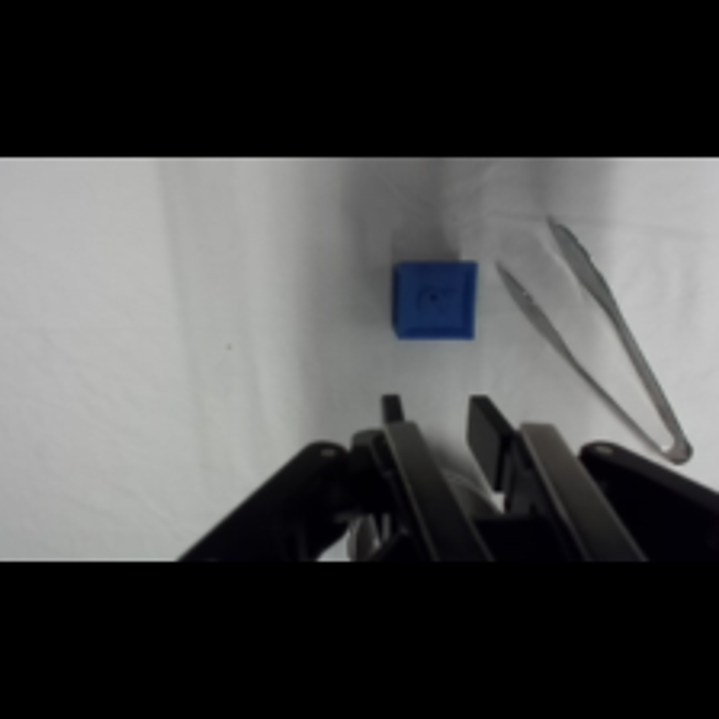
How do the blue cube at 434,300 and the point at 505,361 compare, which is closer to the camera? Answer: It's the blue cube at 434,300.
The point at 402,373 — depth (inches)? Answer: The camera is 13.5 in from the point at 402,373.
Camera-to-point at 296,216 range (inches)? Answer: Its depth is about 12.4 in.
